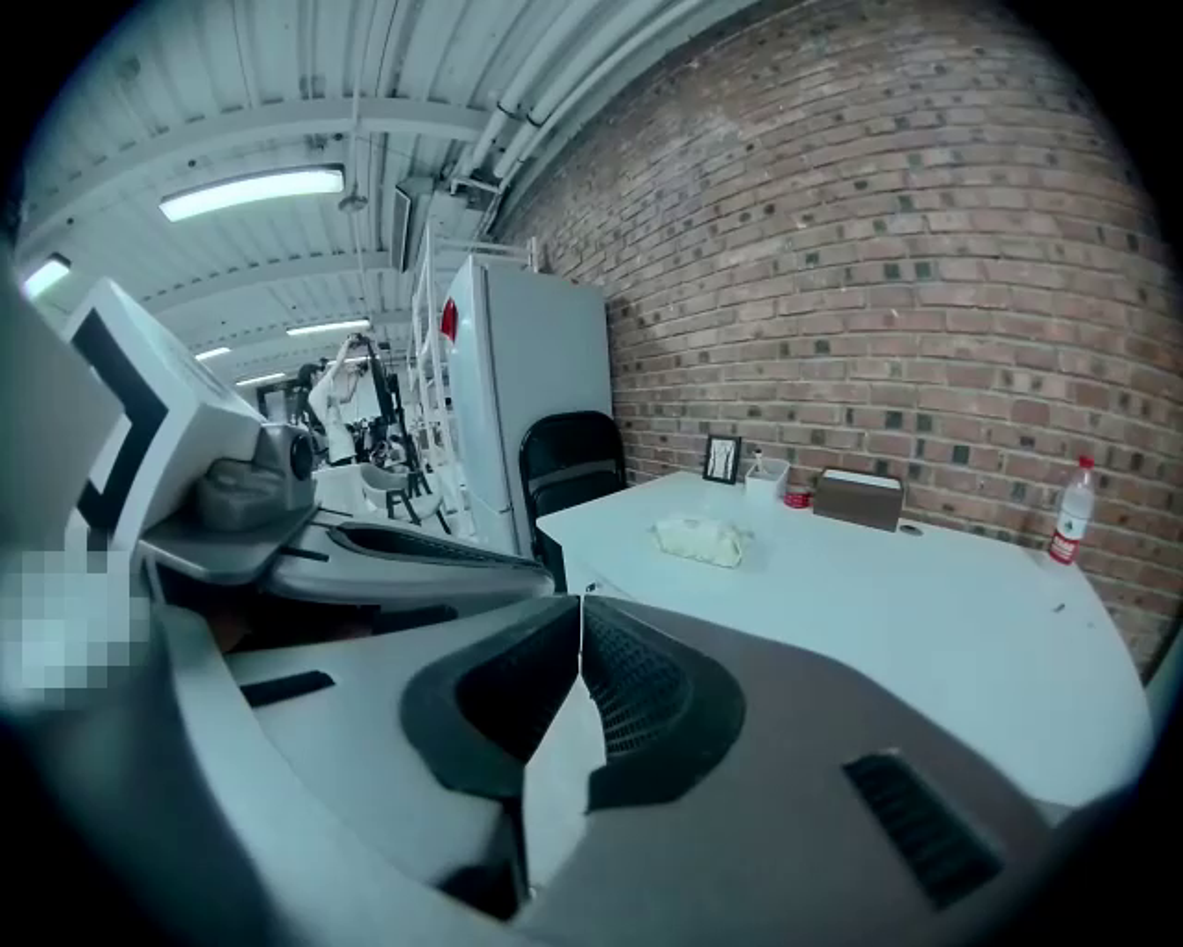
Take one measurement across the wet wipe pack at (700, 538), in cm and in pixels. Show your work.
Physical size ≈ 15.7 cm
Edges: (652, 529), (741, 547)
Size in pixels = √((741 - 652)² + (547 - 529)²) = 91 px
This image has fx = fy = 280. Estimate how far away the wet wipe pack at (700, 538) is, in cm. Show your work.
Depth = focal length × physical size / size in pixels = 280 × 15.7 / 91 = 48.3 cm
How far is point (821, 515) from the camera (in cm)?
54.0
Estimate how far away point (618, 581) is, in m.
0.44
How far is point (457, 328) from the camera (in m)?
0.91
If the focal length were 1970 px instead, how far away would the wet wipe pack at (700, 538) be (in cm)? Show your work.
Depth = focal length × physical size / size in pixels = 1970 × 15.7 / 91 = 339.9 cm
